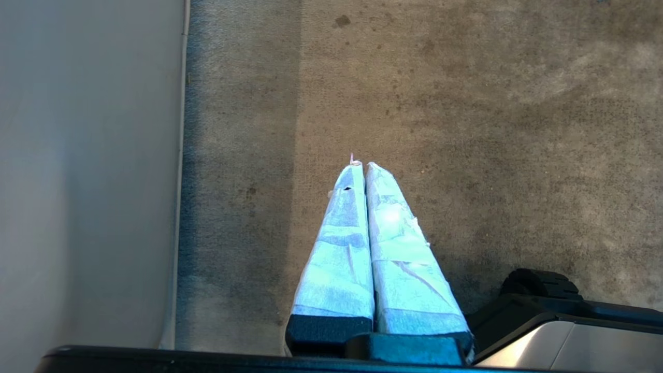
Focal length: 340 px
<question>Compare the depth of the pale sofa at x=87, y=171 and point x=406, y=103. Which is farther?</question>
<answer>point x=406, y=103</answer>
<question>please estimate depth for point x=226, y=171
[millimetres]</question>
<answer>587 mm</answer>
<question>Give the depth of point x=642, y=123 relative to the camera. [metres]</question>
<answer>0.583 m</answer>
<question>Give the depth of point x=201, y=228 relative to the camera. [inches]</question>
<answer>23.3 in</answer>
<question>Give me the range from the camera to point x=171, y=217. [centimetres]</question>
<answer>40.1 cm</answer>
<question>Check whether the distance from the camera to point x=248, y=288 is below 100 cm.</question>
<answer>yes</answer>
